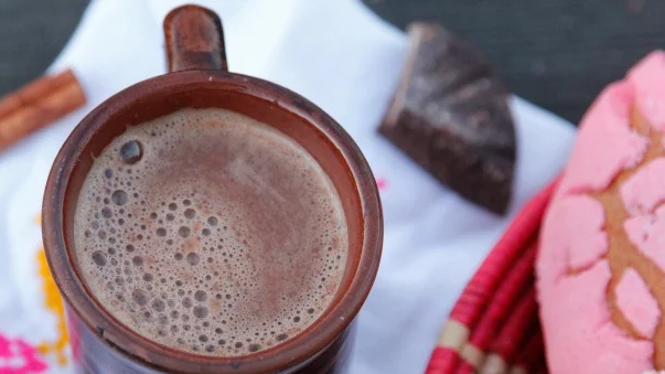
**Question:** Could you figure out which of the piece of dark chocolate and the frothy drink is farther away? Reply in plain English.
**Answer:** The piece of dark chocolate lies farther out.

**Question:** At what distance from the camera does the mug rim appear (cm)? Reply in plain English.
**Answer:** About 30.7 centimeters from the camera.

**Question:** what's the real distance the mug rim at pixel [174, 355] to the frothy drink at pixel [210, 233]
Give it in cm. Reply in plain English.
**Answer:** It comes to 4.8 centimeters.

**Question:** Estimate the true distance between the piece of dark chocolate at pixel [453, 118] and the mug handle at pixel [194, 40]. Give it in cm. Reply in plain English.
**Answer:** Approximately 11.4 centimeters.

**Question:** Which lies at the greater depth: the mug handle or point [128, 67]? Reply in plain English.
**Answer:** Point [128, 67] is further away.

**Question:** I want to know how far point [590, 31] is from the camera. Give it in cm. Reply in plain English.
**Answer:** Its depth is about 48.5 centimeters.

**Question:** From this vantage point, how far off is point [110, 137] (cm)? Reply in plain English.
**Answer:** Maybe 34.0 centimeters.

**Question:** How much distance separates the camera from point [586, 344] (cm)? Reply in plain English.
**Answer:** 36.4 centimeters.

